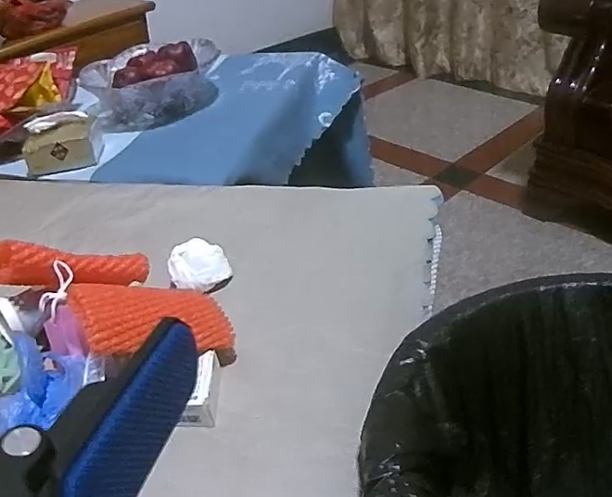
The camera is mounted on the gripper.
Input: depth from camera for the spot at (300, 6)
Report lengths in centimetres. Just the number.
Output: 255.2
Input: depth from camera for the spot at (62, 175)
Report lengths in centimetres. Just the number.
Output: 81.4
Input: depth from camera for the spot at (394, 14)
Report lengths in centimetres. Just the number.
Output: 245.0
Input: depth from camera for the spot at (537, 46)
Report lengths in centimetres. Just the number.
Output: 203.8
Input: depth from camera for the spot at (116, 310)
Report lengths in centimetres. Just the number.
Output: 39.0
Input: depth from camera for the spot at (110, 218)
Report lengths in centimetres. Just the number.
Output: 69.1
